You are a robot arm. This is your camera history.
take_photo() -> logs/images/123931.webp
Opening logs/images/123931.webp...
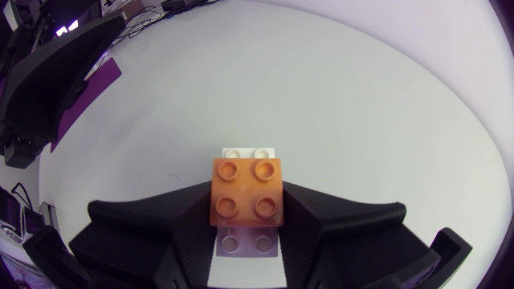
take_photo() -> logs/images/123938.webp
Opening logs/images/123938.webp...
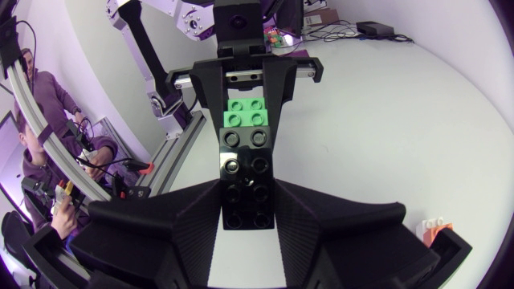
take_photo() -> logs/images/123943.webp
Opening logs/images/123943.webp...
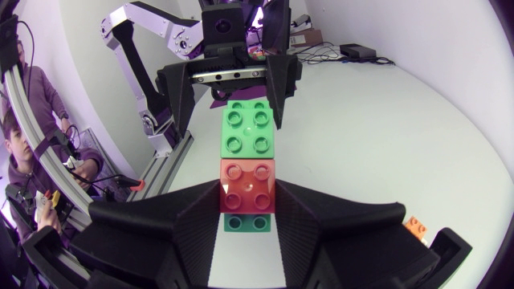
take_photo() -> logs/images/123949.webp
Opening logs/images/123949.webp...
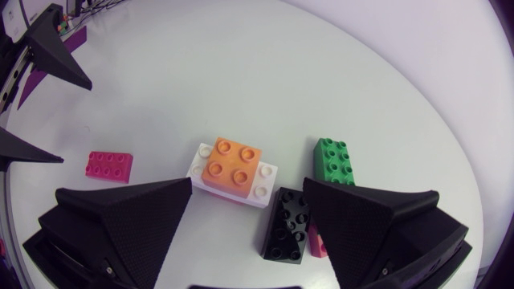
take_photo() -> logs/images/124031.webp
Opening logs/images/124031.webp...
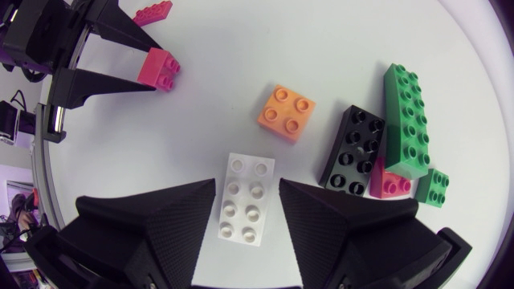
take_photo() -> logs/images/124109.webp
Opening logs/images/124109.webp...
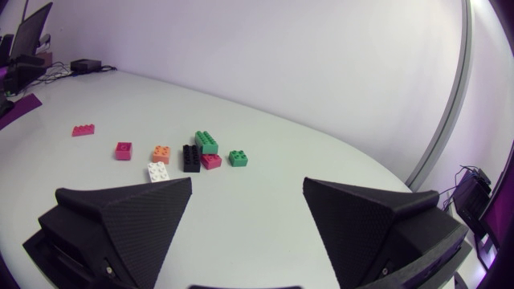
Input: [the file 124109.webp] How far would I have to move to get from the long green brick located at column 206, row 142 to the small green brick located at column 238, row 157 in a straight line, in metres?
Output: 0.073
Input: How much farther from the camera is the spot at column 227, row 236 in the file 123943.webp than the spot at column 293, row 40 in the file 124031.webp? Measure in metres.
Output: 0.108
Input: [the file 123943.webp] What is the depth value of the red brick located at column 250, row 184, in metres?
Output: 0.107
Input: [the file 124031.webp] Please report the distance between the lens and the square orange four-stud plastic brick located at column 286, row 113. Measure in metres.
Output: 0.122
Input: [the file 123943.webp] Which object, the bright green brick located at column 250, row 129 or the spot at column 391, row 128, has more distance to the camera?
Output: spot at column 391, row 128
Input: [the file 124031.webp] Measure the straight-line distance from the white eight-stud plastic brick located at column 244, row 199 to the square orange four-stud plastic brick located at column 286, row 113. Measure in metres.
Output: 0.074
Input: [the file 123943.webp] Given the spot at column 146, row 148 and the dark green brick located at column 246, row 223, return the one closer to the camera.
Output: dark green brick located at column 246, row 223
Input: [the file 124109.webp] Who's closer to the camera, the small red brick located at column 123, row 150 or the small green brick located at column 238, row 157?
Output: small red brick
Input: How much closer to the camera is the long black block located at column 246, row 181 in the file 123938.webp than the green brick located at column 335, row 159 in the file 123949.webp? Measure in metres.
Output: 0.055
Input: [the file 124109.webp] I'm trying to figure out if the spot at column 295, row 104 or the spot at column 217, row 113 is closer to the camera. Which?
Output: spot at column 217, row 113
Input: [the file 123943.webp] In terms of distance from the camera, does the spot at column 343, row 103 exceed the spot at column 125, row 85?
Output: no
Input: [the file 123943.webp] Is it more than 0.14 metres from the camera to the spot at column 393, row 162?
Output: yes
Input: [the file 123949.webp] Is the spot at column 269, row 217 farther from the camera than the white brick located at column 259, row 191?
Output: yes
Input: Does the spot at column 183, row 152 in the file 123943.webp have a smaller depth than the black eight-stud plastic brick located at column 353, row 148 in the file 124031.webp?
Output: no
